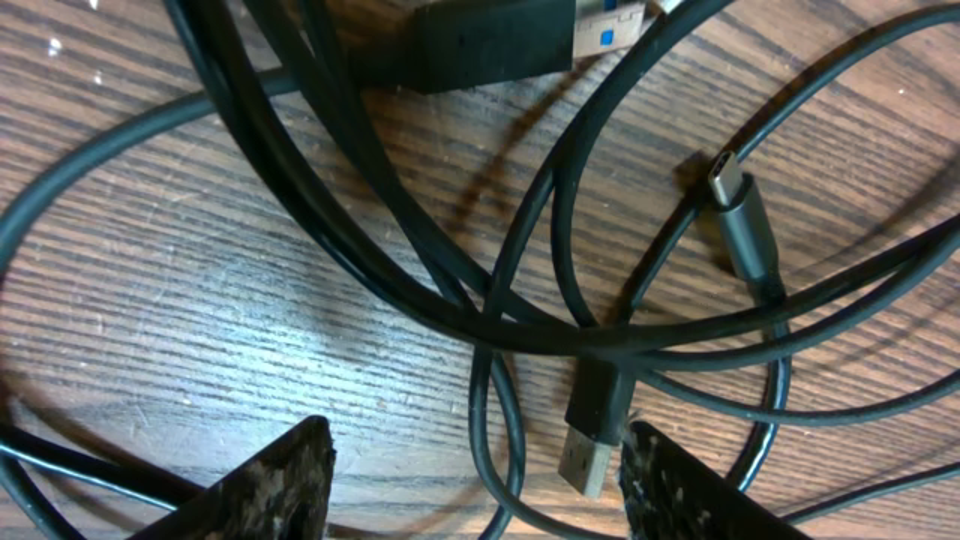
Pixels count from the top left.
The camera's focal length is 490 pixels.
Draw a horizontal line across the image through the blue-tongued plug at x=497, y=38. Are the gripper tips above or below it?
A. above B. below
B. below

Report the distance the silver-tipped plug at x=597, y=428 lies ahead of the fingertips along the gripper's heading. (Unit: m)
0.006 m

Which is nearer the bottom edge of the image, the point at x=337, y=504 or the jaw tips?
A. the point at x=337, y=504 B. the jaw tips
A. the point at x=337, y=504

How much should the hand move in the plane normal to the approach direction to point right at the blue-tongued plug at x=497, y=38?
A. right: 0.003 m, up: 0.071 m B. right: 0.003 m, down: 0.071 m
A. right: 0.003 m, up: 0.071 m

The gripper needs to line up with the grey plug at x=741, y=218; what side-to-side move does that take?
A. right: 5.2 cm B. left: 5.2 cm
A. right: 5.2 cm

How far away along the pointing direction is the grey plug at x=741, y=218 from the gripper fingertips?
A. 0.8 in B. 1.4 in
A. 0.8 in

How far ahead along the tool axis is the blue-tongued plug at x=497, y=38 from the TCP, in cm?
1.7 cm

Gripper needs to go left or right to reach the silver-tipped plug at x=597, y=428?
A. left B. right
B. right

